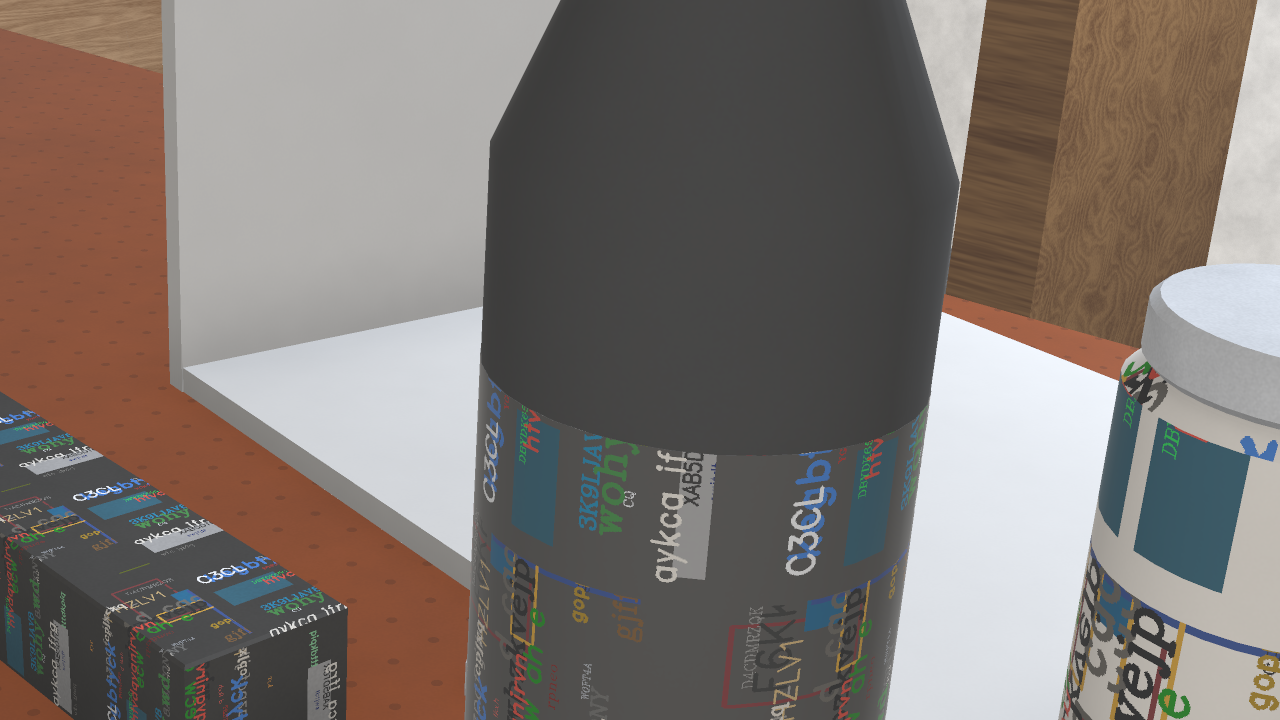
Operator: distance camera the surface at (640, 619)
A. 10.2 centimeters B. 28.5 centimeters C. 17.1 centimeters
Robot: B. 28.5 centimeters
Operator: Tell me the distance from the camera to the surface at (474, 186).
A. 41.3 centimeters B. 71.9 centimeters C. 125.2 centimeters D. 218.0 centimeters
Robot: B. 71.9 centimeters
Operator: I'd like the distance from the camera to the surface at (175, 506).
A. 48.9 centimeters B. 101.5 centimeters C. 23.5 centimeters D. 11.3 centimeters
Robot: A. 48.9 centimeters
